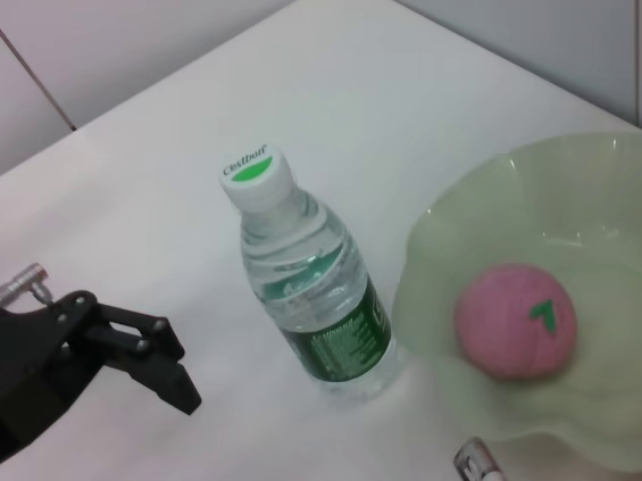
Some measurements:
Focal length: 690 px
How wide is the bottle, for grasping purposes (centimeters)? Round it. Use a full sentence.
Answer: The bottle has a width of 6 cm.
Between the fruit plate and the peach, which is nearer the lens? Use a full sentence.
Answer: Between the fruit plate and the peach, the nearer to the camera turns out to be the peach.
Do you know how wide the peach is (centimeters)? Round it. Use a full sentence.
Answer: A gripper closing on the peach needs an opening of about 7 cm.
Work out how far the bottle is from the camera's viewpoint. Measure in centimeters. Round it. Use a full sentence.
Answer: The camera sees the bottle at a depth of 34 cm.
